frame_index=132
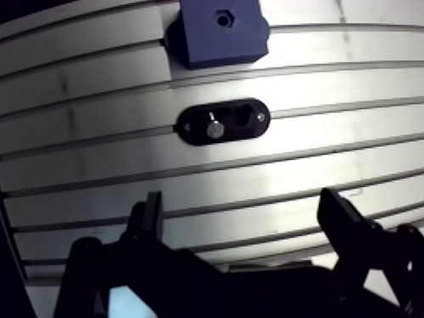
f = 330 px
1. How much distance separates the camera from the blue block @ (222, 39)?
28.4 centimetres
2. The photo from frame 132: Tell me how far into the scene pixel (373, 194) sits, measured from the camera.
39.4 centimetres
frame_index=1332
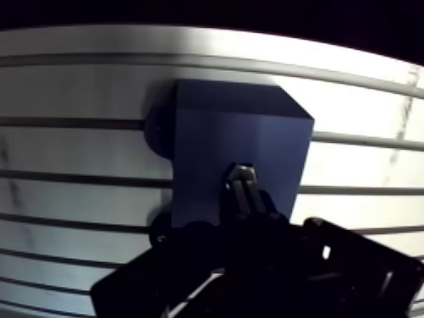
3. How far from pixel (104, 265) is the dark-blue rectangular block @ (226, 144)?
20.8 centimetres
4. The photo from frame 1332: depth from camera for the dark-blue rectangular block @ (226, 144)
17.1 centimetres
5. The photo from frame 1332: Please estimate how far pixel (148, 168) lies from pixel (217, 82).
8.7 centimetres
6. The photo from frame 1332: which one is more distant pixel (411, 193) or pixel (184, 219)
pixel (411, 193)
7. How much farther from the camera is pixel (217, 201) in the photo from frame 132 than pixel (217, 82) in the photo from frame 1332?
15.9 centimetres
